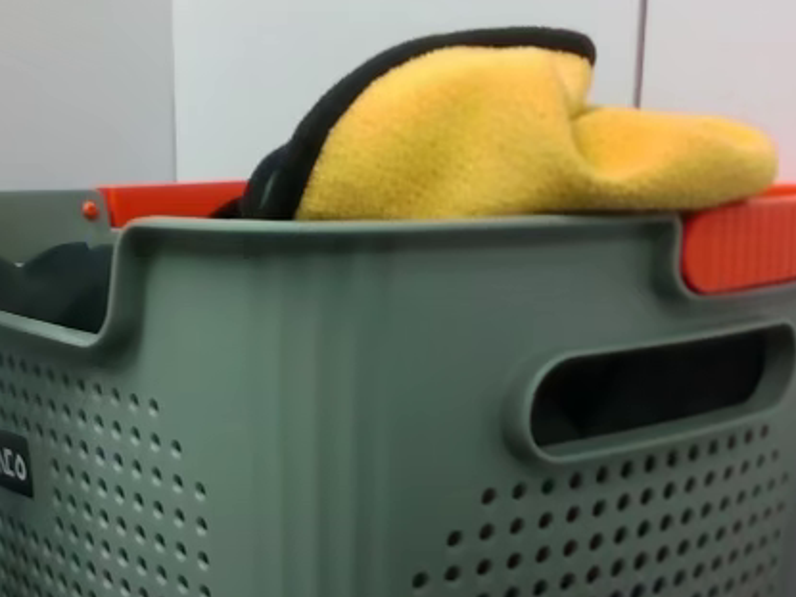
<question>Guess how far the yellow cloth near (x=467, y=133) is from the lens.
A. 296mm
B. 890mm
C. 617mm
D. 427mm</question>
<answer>A</answer>
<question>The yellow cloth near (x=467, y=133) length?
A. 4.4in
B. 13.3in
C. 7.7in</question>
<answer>A</answer>
